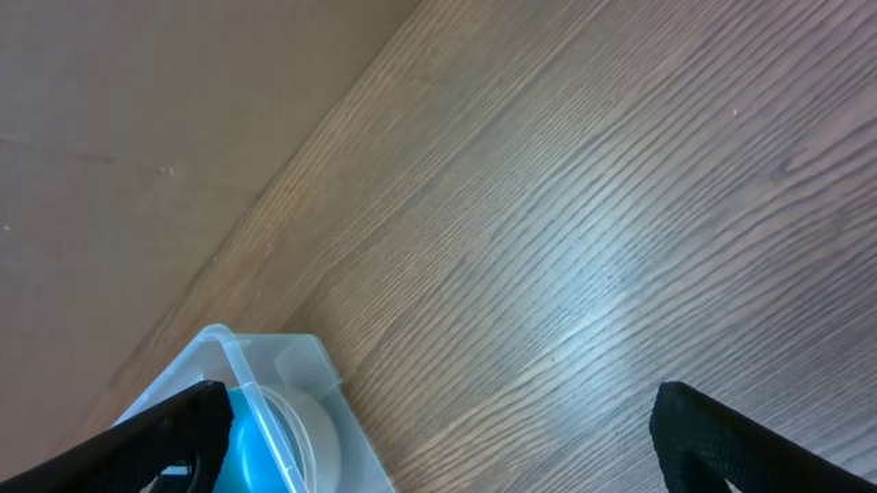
Looking down the gripper's axis, the fingertips are behind the container @ (276, 364) by 32.0 cm.
To line up with the container @ (276, 364), the gripper must shift left.
